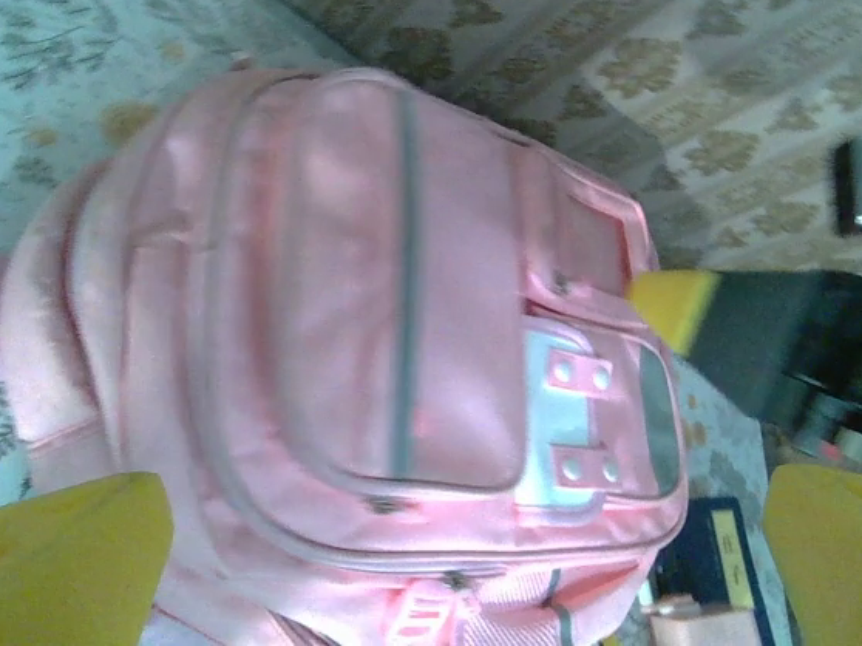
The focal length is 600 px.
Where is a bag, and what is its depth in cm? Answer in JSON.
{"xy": [332, 306], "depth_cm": 26.9}
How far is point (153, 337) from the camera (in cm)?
24.6
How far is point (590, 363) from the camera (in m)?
0.38
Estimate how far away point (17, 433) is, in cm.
27.5
